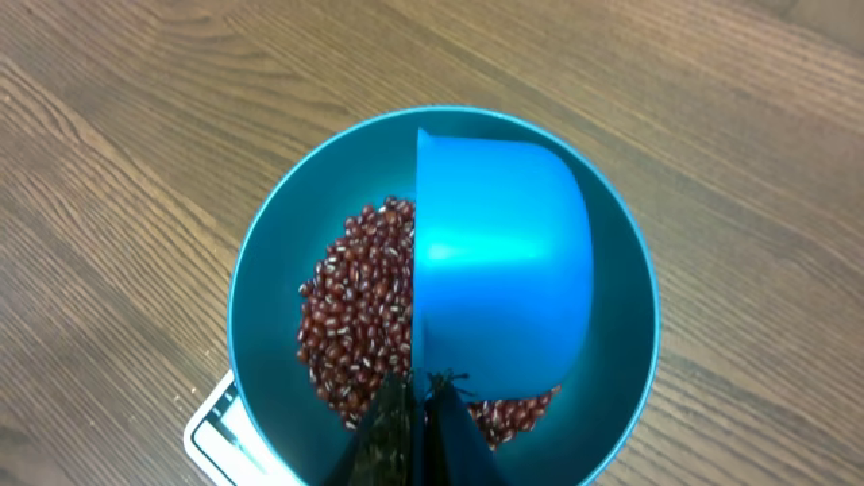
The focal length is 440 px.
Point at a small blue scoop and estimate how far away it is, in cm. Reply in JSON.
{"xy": [502, 238], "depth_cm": 10.6}
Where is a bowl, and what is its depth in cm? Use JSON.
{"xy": [358, 169], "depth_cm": 21.1}
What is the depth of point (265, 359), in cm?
18.2
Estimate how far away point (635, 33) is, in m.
0.324
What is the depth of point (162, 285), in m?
0.281
